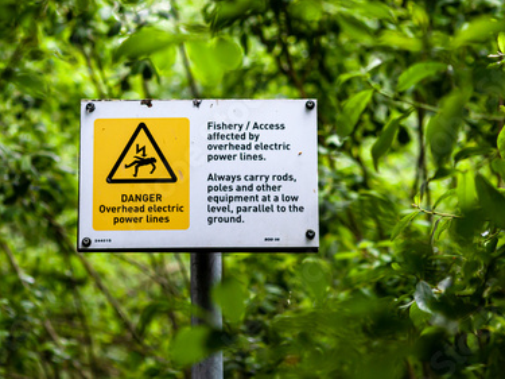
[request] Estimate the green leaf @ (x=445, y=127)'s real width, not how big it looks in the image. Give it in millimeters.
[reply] 30 millimeters
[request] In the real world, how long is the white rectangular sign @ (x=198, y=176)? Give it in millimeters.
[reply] 334 millimeters
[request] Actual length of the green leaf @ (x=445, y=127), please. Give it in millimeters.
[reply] 75 millimeters
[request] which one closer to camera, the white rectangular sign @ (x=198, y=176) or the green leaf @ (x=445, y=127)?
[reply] The green leaf
